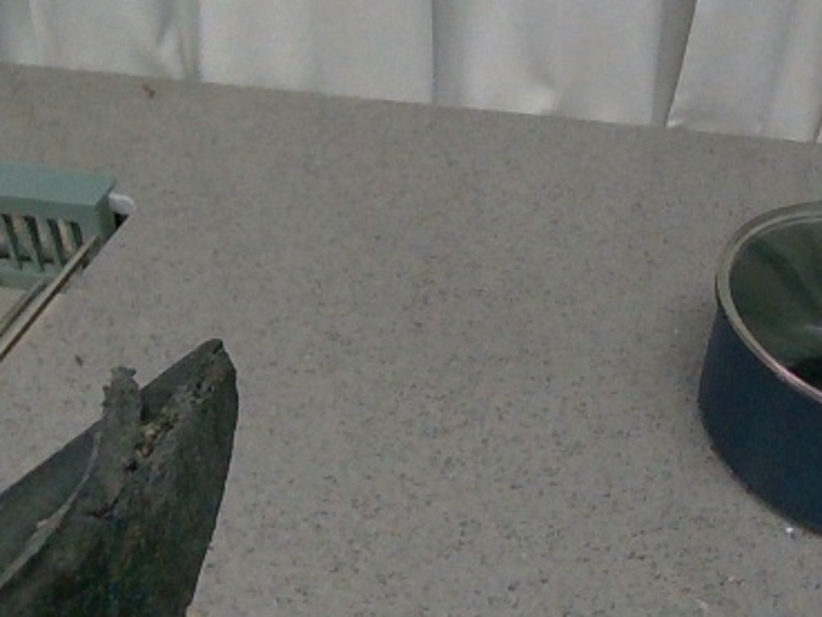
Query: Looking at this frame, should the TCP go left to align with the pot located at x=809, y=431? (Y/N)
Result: N
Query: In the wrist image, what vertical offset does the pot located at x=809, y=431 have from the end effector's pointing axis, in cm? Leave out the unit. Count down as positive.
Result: 20
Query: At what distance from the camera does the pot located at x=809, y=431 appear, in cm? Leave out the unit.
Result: 38
